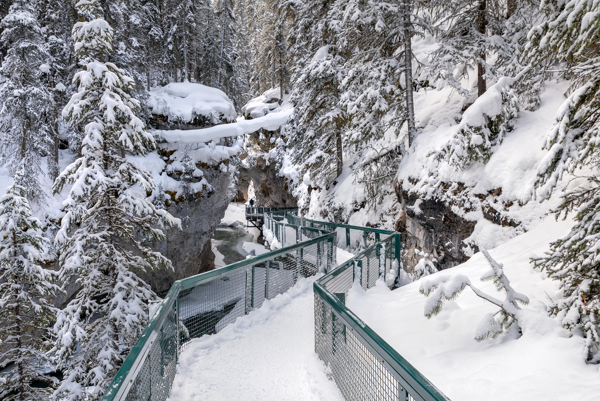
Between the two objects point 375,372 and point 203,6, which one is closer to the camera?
point 375,372

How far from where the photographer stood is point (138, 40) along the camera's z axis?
22.3 meters

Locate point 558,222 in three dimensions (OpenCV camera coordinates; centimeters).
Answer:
(559, 48, 665)

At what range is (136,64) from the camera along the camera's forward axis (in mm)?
21091

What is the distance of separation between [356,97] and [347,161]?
720 centimetres

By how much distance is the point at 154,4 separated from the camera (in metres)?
25.4

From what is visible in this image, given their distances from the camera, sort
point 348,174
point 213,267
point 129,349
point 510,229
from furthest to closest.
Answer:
point 213,267
point 348,174
point 510,229
point 129,349

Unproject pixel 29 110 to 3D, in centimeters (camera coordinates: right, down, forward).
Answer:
(-1328, -441, 1501)

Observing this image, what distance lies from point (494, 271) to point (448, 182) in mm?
8094

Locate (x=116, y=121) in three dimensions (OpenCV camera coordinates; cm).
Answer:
(-413, -178, 689)

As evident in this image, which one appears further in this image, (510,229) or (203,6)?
(203,6)

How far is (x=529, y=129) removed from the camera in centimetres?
957

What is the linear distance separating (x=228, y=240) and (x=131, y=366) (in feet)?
127

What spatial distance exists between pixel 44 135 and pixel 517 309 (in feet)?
69.1

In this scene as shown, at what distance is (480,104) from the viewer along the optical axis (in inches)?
368

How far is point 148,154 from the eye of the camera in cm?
2172

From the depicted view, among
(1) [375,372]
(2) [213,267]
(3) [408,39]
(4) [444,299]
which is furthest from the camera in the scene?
(2) [213,267]

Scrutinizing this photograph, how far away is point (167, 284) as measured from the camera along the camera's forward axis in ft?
73.6

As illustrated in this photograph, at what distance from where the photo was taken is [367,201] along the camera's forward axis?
15909mm

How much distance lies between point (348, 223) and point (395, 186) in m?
4.36

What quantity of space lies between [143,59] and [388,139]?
60.0ft

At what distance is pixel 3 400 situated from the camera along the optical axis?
298 inches
